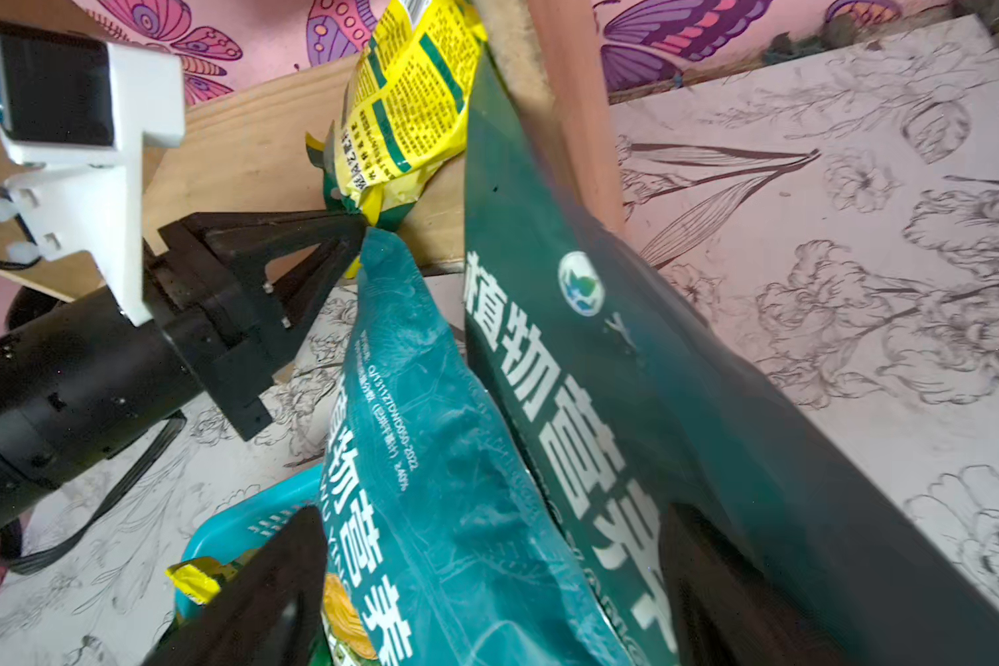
[request] which way from the jaws is the teal soil bag at (453, 565) in the image, right or left?
[reply] left
[request] I need the gripper to get closer to the teal soil bag at (453, 565). In the image, should it go down or up?
[reply] down
